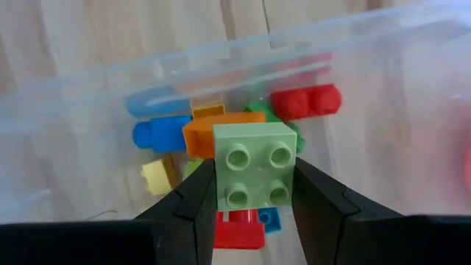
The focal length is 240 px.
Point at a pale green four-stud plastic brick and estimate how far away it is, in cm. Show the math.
Position in the image: (255, 168)
Opposite edges: (215, 168), (294, 164)
Size in pixels = √((294 - 215)² + (168 - 164)²) = 79 px
Real size ≈ 3.1 cm
Distance = focal length · real size / size in pixels = 240 · 3.1 / 79 = 9.4 cm
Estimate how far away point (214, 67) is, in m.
0.256
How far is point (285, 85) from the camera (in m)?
0.262
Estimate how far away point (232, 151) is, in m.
0.090
